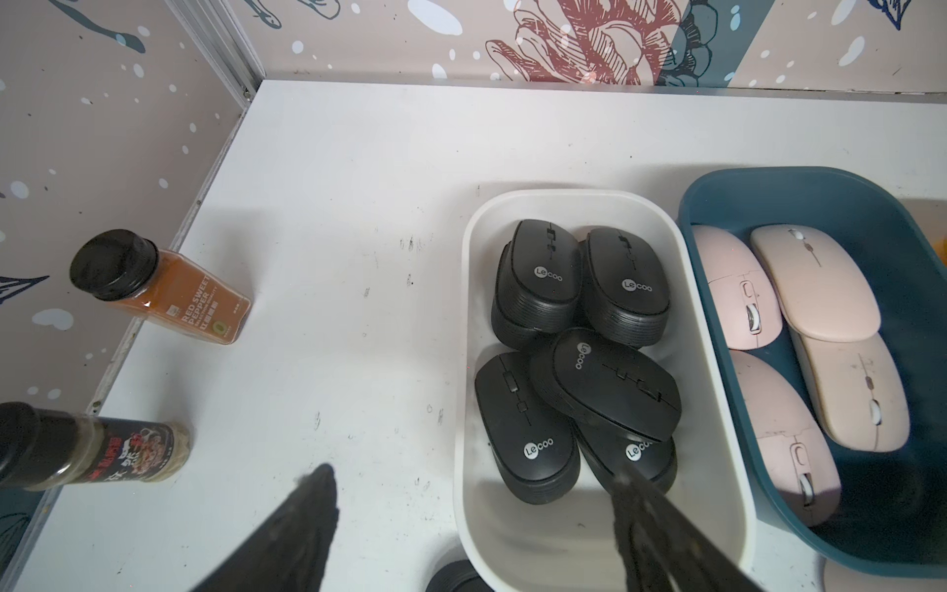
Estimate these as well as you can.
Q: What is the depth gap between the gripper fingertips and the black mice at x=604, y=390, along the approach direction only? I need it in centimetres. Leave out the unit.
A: 10.0
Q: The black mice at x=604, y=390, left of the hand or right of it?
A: right
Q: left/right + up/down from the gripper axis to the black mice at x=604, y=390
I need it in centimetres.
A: right by 8.5 and down by 6.2
